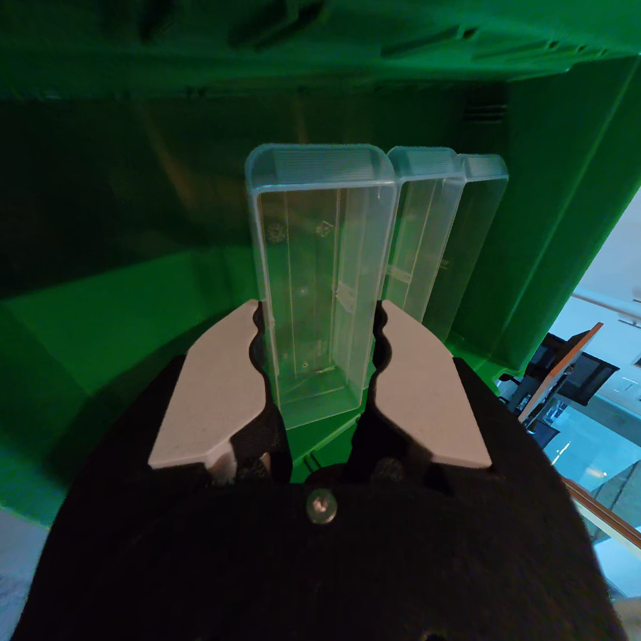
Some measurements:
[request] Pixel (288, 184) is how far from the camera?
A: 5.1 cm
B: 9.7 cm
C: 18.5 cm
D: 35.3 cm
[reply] B
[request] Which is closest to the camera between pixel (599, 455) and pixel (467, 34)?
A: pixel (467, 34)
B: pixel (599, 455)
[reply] A
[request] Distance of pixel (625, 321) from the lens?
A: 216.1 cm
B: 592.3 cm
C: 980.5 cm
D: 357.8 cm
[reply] D
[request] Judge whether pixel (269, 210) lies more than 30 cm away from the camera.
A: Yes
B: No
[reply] B
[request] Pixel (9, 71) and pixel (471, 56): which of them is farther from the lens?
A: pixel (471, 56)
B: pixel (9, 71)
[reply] A
